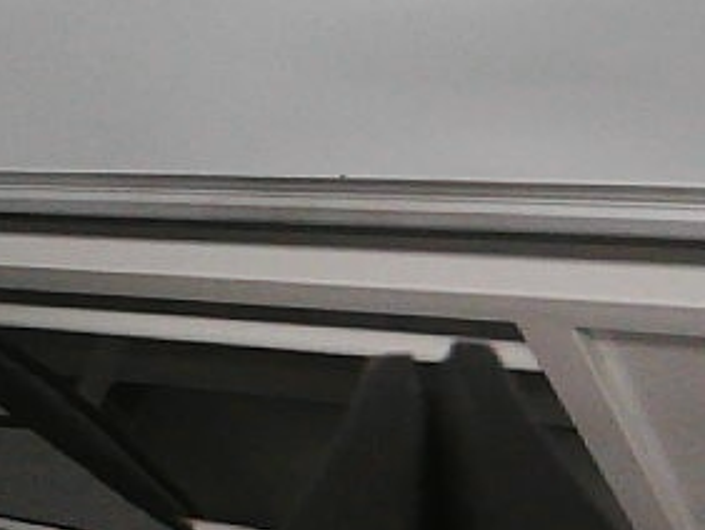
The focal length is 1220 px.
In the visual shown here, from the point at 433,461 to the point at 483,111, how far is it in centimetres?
21.9

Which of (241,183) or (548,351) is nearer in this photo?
(241,183)

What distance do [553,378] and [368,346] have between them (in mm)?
73

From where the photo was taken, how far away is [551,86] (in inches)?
11.36

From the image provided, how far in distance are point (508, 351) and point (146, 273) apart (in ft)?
0.434

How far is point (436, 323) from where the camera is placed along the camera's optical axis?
17.06 inches

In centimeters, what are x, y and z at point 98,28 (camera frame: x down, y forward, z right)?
(-6.3, 32.6, -6.7)

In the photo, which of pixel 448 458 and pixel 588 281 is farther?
pixel 588 281

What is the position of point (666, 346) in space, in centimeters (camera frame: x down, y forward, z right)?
(2.6, 39.7, 10.1)

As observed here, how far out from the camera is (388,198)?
0.353 m

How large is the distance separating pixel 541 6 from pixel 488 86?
1.36 inches

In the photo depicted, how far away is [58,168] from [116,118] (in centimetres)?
4.8

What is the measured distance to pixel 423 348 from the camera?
445mm

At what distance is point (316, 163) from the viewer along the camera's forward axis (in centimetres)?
35.2

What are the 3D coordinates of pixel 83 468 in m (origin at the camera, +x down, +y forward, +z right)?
(0.110, 0.710, -0.147)

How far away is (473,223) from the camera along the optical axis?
348mm

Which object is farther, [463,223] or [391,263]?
[391,263]

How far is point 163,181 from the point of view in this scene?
1.277 feet

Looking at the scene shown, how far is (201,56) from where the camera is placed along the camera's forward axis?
32.2cm

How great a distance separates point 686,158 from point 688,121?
0.051ft

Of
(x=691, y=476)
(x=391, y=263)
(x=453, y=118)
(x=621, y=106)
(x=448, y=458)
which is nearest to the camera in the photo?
(x=448, y=458)

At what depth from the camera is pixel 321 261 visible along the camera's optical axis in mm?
413

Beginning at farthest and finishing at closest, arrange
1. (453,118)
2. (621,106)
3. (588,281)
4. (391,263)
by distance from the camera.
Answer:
(391,263) → (588,281) → (453,118) → (621,106)
